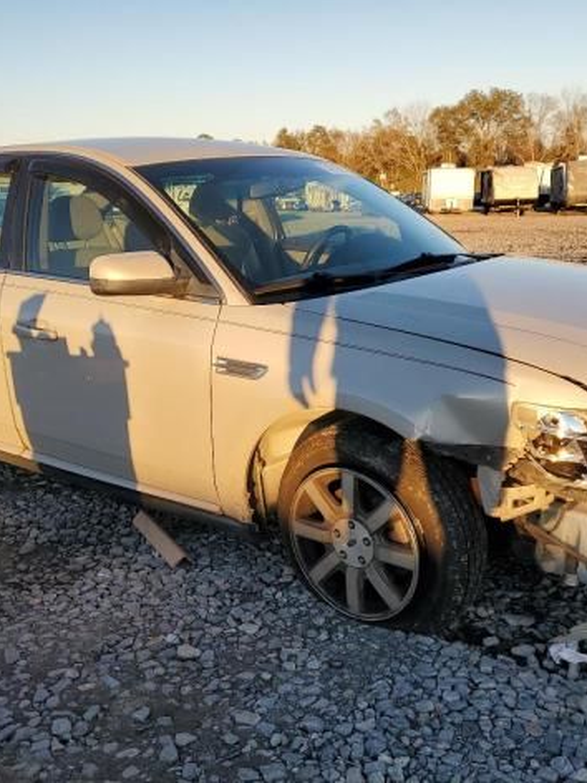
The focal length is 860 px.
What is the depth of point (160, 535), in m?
4.055
